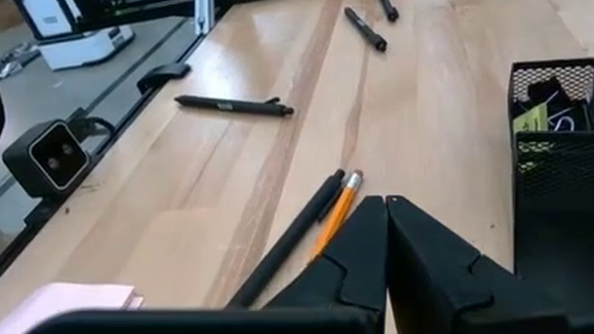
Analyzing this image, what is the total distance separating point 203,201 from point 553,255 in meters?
0.223

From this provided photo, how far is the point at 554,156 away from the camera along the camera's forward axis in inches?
8.74

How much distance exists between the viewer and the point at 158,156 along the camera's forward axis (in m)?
0.399

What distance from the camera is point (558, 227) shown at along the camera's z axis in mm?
233

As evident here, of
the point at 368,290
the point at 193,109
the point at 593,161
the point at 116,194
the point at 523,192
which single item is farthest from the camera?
the point at 193,109

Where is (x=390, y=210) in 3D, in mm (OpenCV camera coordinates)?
(19, 9, 94)

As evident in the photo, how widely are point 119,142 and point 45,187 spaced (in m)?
0.084

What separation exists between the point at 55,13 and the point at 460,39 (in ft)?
10.775

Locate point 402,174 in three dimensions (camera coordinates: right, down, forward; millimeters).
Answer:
(70, 5, 301)

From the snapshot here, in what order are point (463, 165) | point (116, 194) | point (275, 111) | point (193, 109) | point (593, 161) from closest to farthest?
point (593, 161) < point (463, 165) < point (116, 194) < point (275, 111) < point (193, 109)

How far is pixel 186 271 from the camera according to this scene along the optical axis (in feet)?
0.932

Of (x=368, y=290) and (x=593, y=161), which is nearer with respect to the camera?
(x=368, y=290)

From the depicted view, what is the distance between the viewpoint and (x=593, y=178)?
0.221 m

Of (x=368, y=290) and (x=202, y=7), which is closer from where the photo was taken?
(x=368, y=290)

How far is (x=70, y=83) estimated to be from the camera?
302.9 centimetres

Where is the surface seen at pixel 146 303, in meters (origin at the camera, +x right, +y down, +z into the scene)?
(-0.084, 0.076, 0.274)

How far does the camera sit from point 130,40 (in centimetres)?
345.9

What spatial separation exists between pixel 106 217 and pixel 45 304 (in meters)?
0.076

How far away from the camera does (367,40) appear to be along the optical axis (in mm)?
483

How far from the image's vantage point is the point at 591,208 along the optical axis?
233 mm

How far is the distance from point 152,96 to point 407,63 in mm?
273

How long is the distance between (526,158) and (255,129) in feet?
0.746
